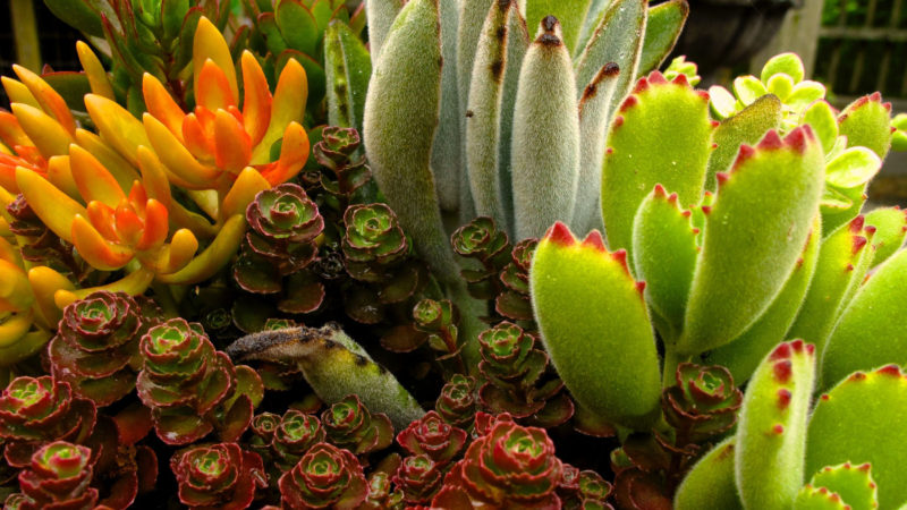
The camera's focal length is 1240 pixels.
Along the optical axis, the orange succulent leaf at x=284, y=108 is offset behind the dark red rosette at x=99, y=346 by 4.4 centimetres.
From the lens, the spot at x=166, y=340 is about 23.6 centimetres away.
The camera depth at the green leaf with red teeth at x=753, y=237 is 22.3 centimetres.
The actual distance between the green leaf with red teeth at x=753, y=237 and the dark red rosette at x=99, y=346 is close to 12.9 centimetres.
